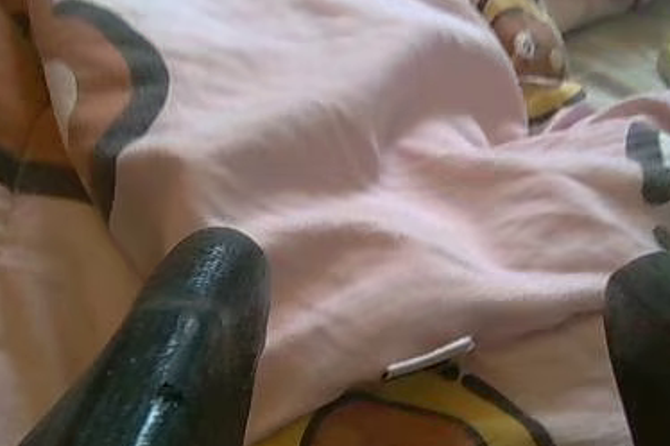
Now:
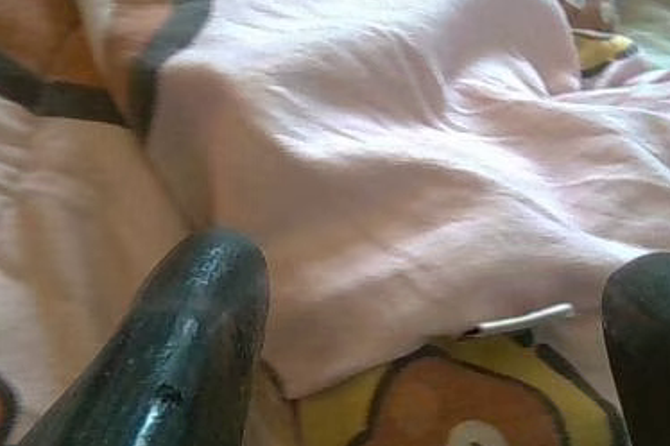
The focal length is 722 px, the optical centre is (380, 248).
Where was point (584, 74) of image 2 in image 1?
[532, 122]
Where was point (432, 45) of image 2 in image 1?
[370, 113]
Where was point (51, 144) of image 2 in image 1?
[25, 220]
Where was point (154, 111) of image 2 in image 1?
[115, 193]
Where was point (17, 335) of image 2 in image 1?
out of view
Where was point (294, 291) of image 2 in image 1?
hidden
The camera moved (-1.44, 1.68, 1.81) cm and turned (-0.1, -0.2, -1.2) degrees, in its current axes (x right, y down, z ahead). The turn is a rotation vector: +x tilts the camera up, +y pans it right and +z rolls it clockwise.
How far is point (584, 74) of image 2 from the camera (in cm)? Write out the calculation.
Same point in image 1: (532, 122)
Lens distortion: small
Without the rotation = (532, 122) rotated by (0.1, 0.2, 1.2) degrees = (537, 124)
Disparity in y = 124 - 74 = 50 px
Pixels from centre = 124 - 248 = -124 px
Depth = (focal length · move down - pixels from centre · move ahead) / disparity = (722 · 1.68 - (-124) · 1.81) / 50 = (1212.96 - (-224.44)) / 50 = 1437.4 / 50 = 28.7 cm
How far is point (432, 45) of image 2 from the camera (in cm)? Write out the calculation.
Same point in image 1: (370, 113)
Lens distortion: small
Without the rotation = (370, 113) rotated by (0.1, 0.2, 1.2) degrees = (375, 112)
Disparity in y = 112 - 45 = 67 px
Pixels from centre = 112 - 248 = -136 px
Depth = (focal length · move down - pixels from centre · move ahead) / disparity = (722 · 1.68 - (-136) · 1.81) / 67 = (1212.96 - (-246.16)) / 67 = 1459.12 / 67 = 21.8 cm
